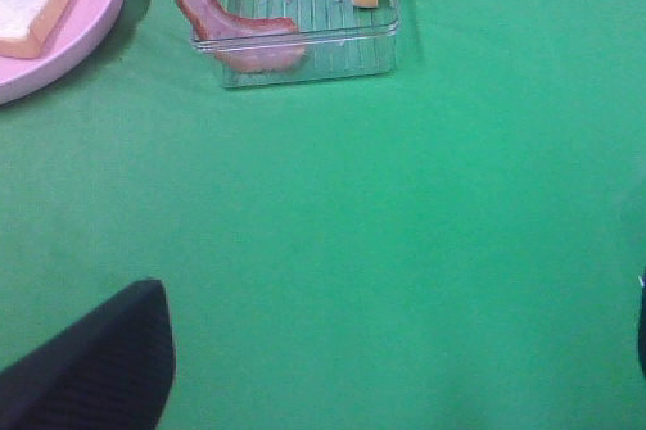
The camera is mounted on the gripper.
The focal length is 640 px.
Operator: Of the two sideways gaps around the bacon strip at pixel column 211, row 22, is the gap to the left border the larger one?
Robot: No.
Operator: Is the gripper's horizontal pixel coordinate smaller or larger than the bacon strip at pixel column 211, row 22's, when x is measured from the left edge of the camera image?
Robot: Larger.
